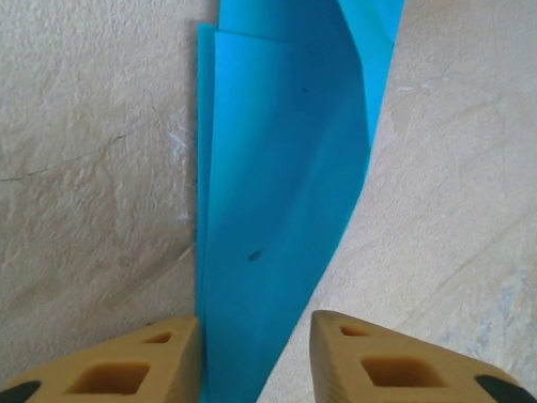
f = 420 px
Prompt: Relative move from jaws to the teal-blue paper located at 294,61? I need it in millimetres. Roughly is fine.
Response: 9 mm to the right; 54 mm up; 29 mm forward.

